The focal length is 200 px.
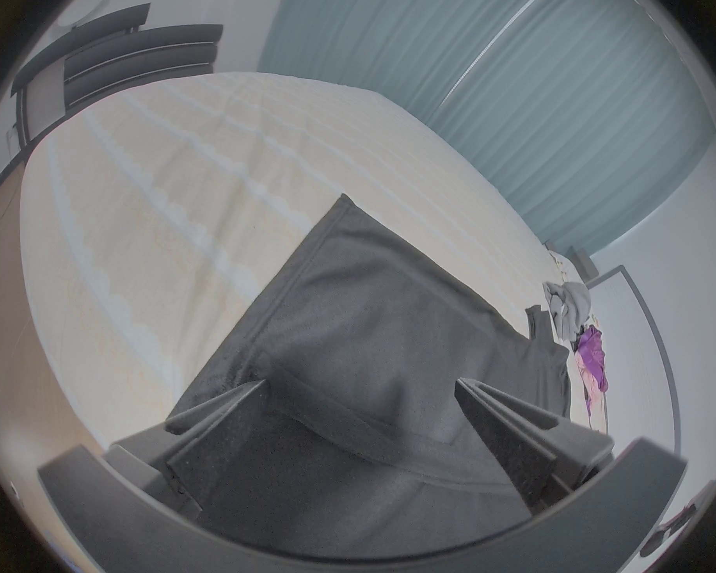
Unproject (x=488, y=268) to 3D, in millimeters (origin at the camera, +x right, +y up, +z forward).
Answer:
(233, 32, 320)

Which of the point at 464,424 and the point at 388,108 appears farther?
the point at 388,108

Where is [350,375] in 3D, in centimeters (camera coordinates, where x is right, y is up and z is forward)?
(-0.5, -6.0, 13.0)

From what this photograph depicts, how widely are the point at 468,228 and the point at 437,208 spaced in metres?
0.090

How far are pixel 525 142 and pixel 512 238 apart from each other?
1.073 meters

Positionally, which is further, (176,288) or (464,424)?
(464,424)

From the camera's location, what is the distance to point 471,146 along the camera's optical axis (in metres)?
1.107

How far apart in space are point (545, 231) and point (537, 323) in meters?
1.532

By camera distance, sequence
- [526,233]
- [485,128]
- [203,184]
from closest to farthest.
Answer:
[203,184] < [526,233] < [485,128]

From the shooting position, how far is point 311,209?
0.622 feet

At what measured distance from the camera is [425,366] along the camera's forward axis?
0.524 feet

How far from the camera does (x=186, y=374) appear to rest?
89 mm

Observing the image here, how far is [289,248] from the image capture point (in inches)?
6.28

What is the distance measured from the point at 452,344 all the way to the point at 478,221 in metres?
0.371

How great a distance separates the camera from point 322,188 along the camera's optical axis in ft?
0.694

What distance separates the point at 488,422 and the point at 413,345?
0.103 metres

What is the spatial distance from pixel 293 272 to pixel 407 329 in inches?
4.09

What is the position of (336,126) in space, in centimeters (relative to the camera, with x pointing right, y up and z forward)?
(-4.3, 30.2, 31.9)

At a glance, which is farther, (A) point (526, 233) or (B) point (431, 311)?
(A) point (526, 233)

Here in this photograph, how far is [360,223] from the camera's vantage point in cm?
20.3

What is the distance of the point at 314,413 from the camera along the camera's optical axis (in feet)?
0.352

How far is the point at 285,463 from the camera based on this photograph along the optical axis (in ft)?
0.283

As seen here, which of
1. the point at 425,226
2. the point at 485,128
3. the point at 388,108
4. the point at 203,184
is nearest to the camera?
the point at 203,184
